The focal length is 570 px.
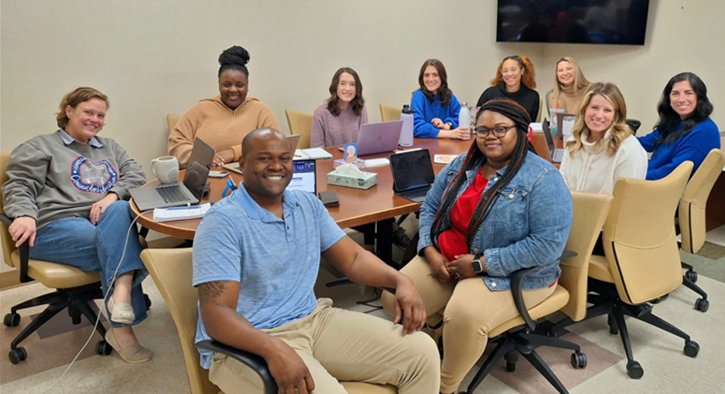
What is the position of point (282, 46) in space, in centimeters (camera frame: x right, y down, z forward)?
(-60, -112, 420)

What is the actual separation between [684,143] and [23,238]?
3.25 metres

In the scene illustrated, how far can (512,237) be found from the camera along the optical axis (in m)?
2.07

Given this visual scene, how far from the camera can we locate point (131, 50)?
11.7 ft

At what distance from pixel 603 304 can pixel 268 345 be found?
5.89 ft

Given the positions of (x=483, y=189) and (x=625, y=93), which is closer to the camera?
(x=483, y=189)

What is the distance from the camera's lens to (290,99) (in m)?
4.36

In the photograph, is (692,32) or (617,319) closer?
(617,319)

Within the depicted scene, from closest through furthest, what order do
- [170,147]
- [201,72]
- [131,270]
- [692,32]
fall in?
[131,270] → [170,147] → [201,72] → [692,32]

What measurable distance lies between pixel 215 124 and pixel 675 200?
8.03ft

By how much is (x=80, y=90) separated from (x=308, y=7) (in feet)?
6.78

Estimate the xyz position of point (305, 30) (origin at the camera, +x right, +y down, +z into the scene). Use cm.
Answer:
(-43, -127, 429)

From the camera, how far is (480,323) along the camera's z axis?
197 centimetres

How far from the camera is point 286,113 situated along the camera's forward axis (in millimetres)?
4024

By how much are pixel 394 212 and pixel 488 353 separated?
80cm

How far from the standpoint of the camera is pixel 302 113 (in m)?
4.07

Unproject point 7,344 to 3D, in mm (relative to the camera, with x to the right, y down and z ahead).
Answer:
(-1684, 703, 2683)

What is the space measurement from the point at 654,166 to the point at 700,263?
835 millimetres

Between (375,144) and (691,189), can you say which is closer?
(691,189)

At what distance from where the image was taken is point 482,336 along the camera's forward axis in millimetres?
1976

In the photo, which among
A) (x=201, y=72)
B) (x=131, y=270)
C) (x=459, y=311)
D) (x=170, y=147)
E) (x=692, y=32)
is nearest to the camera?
(x=459, y=311)

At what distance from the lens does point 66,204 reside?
2581 mm

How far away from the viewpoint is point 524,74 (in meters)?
4.35
